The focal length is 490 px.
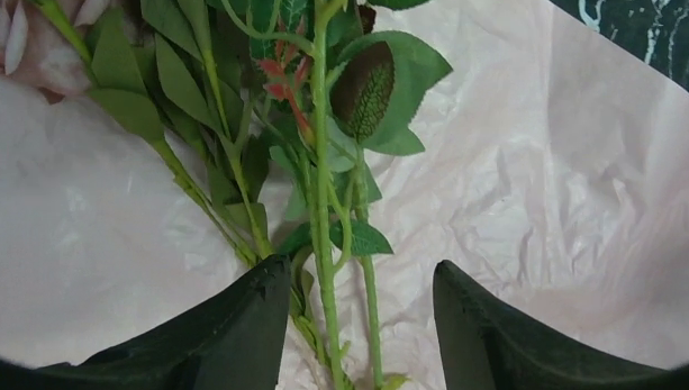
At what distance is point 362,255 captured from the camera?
0.218m

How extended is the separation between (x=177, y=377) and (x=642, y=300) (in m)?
0.379

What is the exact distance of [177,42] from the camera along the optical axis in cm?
14.7

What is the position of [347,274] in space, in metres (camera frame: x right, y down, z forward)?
(0.002, 0.040, 0.244)

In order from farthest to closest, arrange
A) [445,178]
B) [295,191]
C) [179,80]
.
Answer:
[445,178] → [295,191] → [179,80]

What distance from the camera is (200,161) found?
7.51 inches

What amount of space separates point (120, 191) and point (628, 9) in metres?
0.274

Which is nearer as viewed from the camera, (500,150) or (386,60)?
(386,60)

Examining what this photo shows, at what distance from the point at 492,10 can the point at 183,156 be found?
0.510 ft

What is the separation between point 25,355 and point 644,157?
1.013 ft

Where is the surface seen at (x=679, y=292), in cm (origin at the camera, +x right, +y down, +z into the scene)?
(25.9, 7.5, 35.8)

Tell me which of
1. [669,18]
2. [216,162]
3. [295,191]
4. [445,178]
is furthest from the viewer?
[669,18]

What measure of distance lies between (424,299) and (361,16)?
0.157 m

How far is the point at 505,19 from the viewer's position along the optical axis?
0.232 metres

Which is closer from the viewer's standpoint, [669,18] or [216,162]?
[216,162]

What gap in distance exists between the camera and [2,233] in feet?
0.607

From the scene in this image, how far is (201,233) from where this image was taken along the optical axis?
0.212 metres

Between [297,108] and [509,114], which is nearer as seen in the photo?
[297,108]

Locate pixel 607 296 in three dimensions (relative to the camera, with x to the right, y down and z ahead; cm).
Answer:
(17.3, 6.6, 30.7)

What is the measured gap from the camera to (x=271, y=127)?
7.41 inches

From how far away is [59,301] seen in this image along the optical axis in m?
0.199

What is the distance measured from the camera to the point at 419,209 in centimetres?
24.8

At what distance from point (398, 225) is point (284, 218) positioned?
2.36 inches
